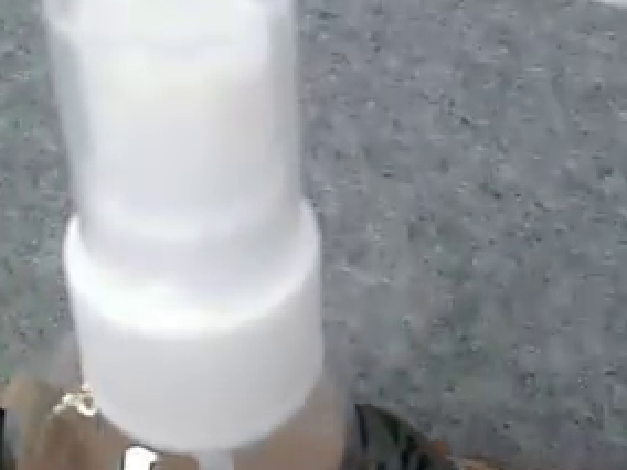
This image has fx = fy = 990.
[INFO] Euclidean the surface at (x=248, y=314)–the surface at (x=447, y=133): 25.7 centimetres
[INFO] extra camera distance the surface at (x=489, y=449) compared to the surface at (x=323, y=466): 16.9 centimetres
[INFO] the surface at (x=588, y=142) camera range: 35.5 centimetres
[INFO] spatial distance the surface at (x=588, y=142) to the surface at (x=462, y=201): 5.4 centimetres
[INFO] depth reading for the surface at (x=157, y=462): 11.1 centimetres
[INFO] camera proximity the surface at (x=447, y=133) vs the surface at (x=248, y=314): the surface at (x=248, y=314)
[INFO] viewer distance to the surface at (x=462, y=201): 33.4 centimetres
